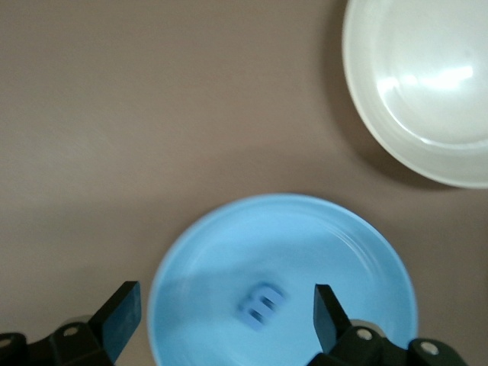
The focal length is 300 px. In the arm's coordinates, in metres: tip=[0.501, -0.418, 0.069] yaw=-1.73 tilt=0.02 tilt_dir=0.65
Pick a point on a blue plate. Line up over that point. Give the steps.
Blue plate: at (261, 251)
Where the gripper would land: (234, 258)
Error right in the image: about 0.021 m
Error up in the image: about 0.005 m
Image right, in the arm's axes = (cos(yaw), sin(yaw)) = (cos(-1.73), sin(-1.73)) = (-0.159, -0.987)
Image up, in the arm's axes = (-sin(yaw), cos(yaw)) = (0.987, -0.159)
Move = error right * image right + error up * image up = 0.021 * (-0.159, -0.987) + 0.005 * (0.987, -0.159) = (0.002, -0.022) m
Goal = tip + move = (0.501, -0.418) + (0.002, -0.022) = (0.503, -0.440) m
Length of the move = sqrt(0.002^2 + (-0.022)^2) = 0.022 m
Lined up to begin with (within 0.02 m)? 0.022 >= 0.02, so no
